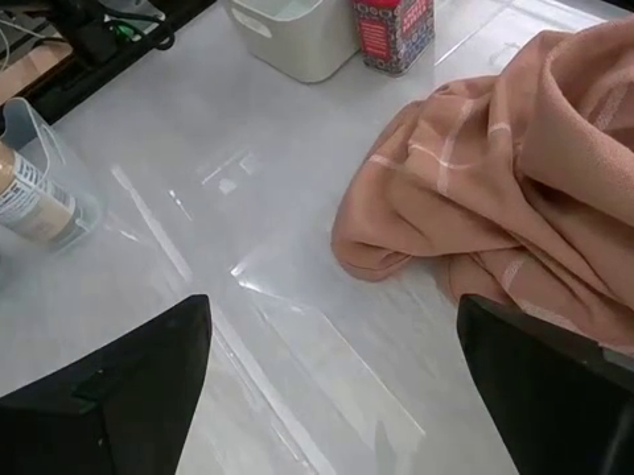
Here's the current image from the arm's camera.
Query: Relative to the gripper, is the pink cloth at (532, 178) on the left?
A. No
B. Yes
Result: A.
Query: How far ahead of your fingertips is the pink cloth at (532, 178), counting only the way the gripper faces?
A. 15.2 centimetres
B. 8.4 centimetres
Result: A.
